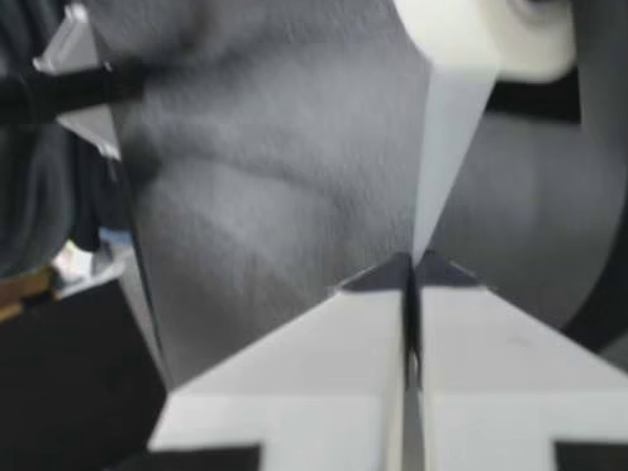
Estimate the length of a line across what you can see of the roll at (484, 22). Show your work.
Physical size ≈ 3.5 cm
Endpoints: (403, 22), (572, 22)
Size in the image = 572 - 403 = 169 px
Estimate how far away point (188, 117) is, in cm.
34.9
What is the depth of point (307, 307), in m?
0.332
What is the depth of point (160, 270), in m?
0.415
